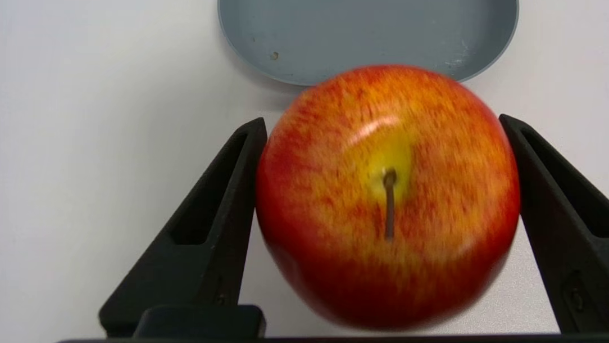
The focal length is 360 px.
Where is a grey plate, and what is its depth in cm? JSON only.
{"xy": [335, 3], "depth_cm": 18.7}
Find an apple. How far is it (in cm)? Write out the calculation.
Pixel: (387, 177)
Edges: (256, 197), (519, 197)
Span in the image = 519 - 256 = 263 px
True span ~ 6.4 cm
Distance from the camera = focal length * true span / span in the image = 360 * 6.4 / 263 = 8.8 cm
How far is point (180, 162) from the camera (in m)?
0.165
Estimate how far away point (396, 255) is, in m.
0.077
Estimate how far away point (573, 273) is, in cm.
7.6
